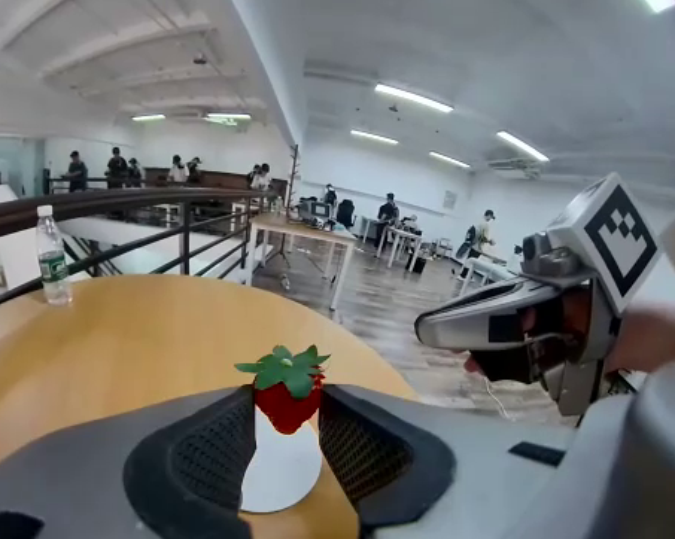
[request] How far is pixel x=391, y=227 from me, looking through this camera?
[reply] 4.96m
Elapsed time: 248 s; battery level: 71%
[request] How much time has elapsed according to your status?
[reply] The elapsed time is 248 s.
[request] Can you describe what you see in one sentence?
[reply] A gripper holds a red strawberry with green leaves above a white disc on a round wooden table, with a second gripper on the right and people working around desks in a large white room behind.
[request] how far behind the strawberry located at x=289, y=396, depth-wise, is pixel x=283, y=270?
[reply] 2.85m
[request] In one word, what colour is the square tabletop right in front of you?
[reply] Round
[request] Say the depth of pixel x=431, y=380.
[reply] 1.63m
